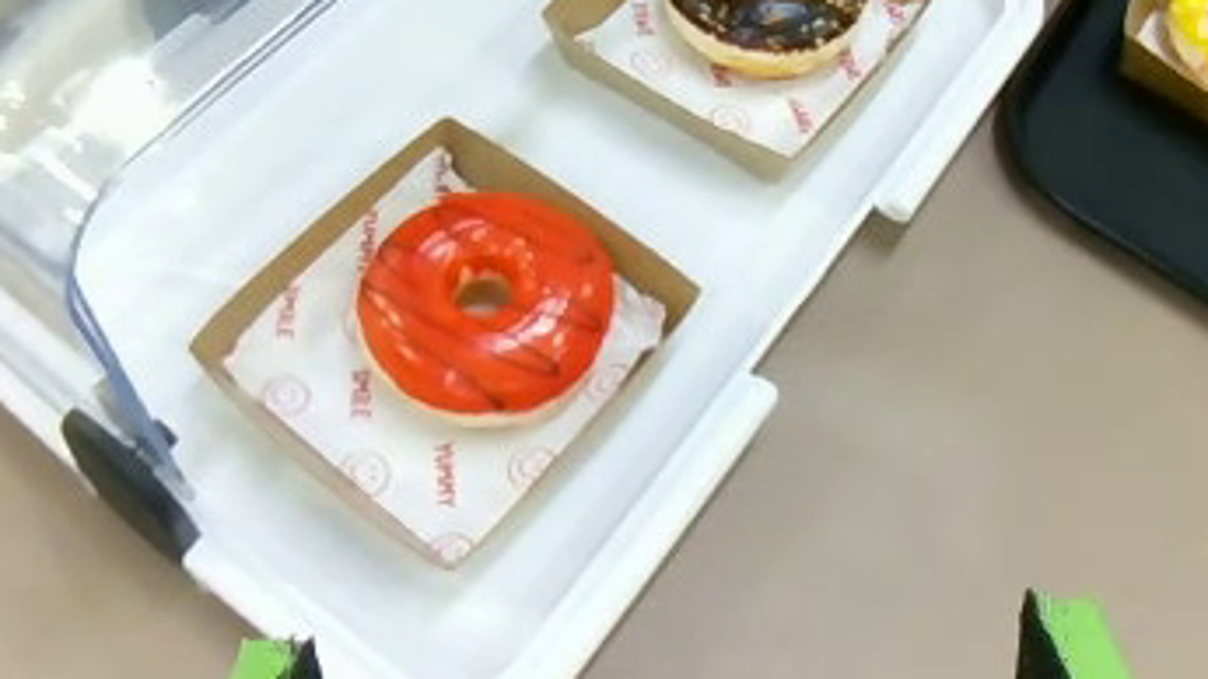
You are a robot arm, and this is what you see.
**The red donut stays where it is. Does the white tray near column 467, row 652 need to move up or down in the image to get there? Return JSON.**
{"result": "up"}

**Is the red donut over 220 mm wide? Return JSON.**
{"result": false}

